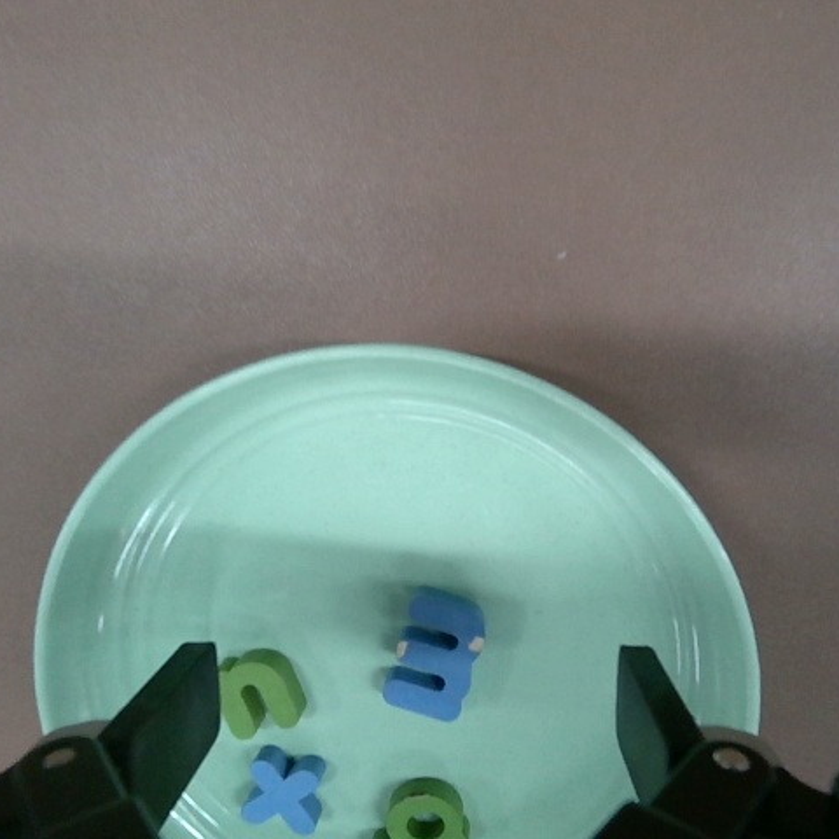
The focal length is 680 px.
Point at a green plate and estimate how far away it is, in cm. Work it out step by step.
Position in the image: (277, 511)
Edges: (42, 591), (740, 591)
Size in pixels = 740 - 42 = 698 px
Physical size ≈ 18.6 cm
Distance from the camera = focal length · physical size / size in pixels = 680 · 18.6 / 698 = 18.1 cm
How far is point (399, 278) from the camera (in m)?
0.190
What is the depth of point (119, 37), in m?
0.181
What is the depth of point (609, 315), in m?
0.189
